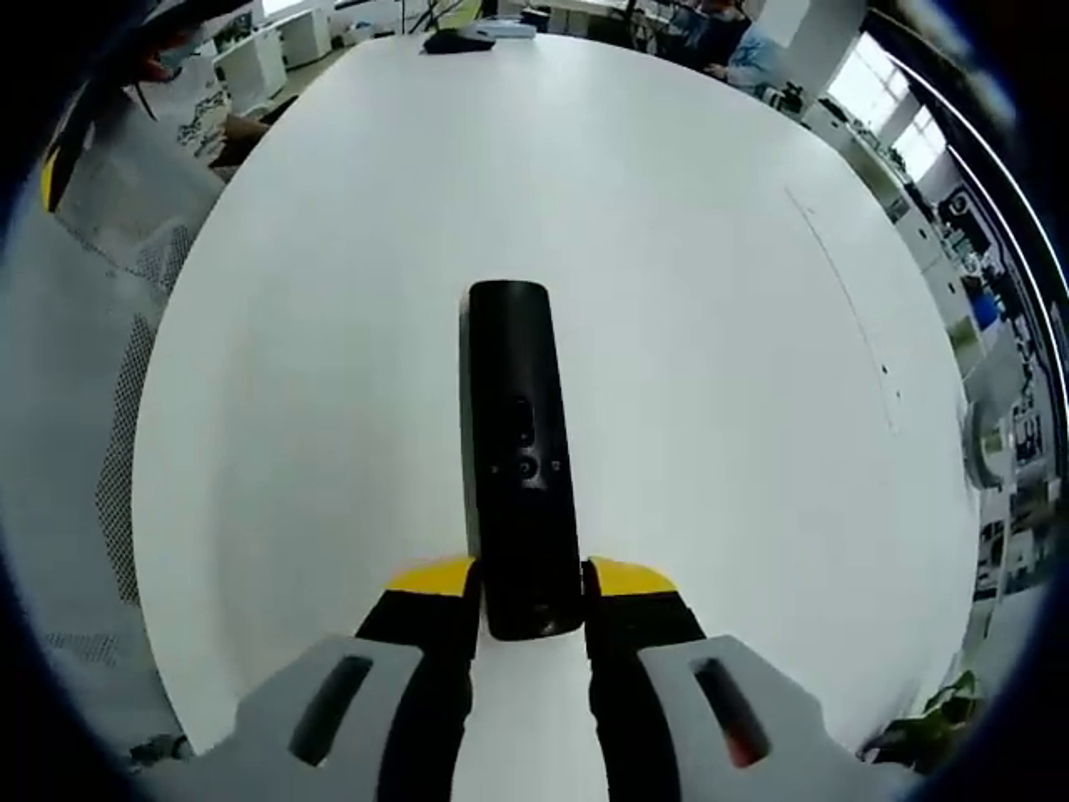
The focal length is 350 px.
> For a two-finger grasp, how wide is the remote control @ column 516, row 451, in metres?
0.036 m
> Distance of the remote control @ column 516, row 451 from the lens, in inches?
The remote control @ column 516, row 451 sits about 5.2 in away.
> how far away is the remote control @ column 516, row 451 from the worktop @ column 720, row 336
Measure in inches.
Somewhere around 5.4 in.
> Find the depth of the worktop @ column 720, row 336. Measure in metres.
Its depth is about 0.181 m.
